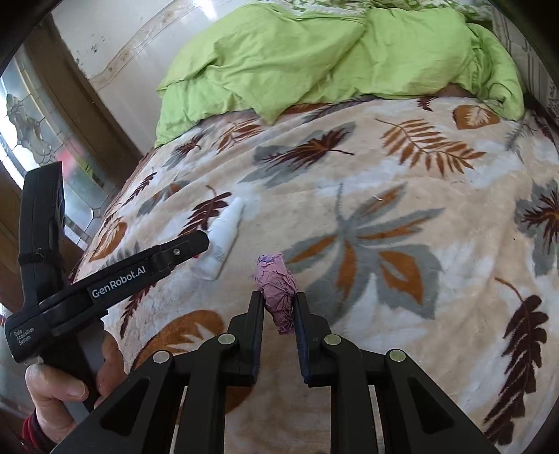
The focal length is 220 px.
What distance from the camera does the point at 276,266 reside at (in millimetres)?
122

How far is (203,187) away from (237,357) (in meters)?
0.28

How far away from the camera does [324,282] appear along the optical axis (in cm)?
16.3

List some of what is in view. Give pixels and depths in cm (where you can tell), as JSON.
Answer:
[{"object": "crumpled pink paper wad", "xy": [278, 290], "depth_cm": 11.5}, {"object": "wooden-framed glass door", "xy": [35, 140]}]

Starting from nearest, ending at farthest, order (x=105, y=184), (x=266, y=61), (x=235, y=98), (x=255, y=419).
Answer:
(x=255, y=419) → (x=266, y=61) → (x=235, y=98) → (x=105, y=184)

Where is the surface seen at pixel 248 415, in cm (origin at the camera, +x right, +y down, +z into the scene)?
(-1.9, 12.2, 11.3)

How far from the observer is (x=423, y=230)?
0.15m

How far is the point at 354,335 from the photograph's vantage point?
0.13 metres

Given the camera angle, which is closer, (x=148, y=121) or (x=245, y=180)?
(x=245, y=180)

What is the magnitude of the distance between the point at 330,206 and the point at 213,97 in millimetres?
414

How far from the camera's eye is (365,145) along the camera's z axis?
0.805 feet

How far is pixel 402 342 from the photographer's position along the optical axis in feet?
0.37

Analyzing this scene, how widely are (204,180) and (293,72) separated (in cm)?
28.1

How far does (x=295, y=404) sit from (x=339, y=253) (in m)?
0.12

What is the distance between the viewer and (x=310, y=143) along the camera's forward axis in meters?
0.29

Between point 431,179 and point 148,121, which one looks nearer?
point 431,179

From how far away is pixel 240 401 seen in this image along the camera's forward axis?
122 mm

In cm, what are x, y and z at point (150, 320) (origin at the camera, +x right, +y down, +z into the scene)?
(-13.8, 8.7, 19.6)
